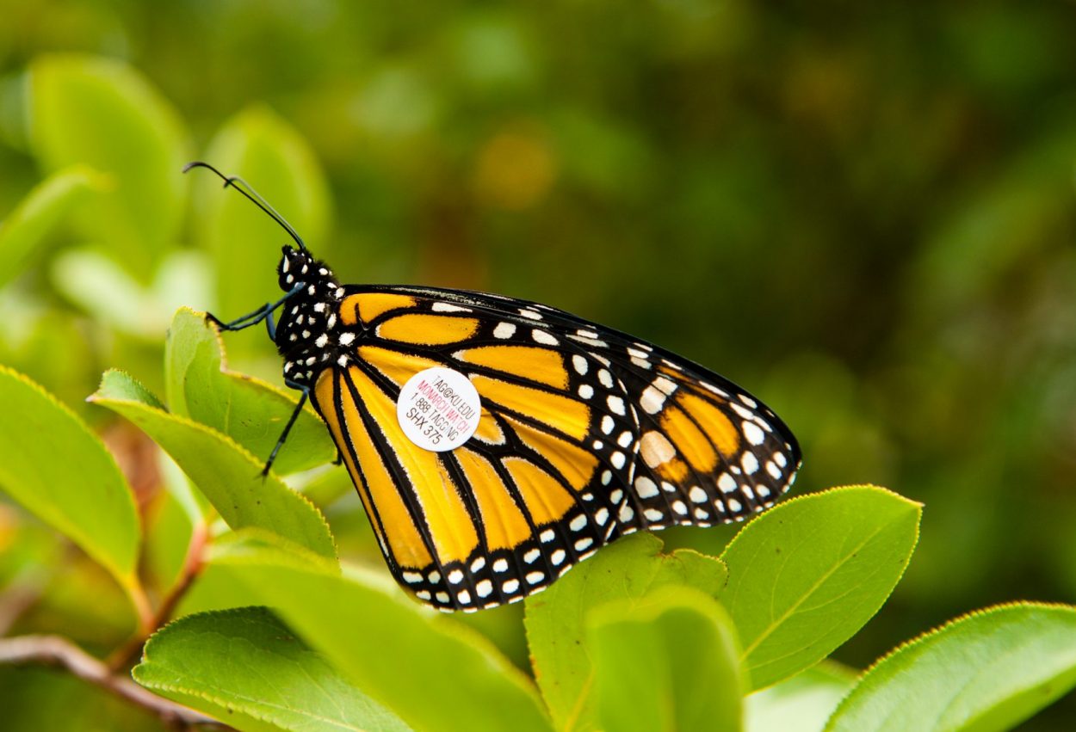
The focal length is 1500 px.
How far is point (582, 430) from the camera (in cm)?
17.4
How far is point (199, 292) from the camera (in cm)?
21.5
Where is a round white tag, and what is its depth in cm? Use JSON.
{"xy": [438, 409], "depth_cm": 16.3}
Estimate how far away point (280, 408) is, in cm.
12.9
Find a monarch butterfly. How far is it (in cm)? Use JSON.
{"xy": [511, 429], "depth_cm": 17.7}
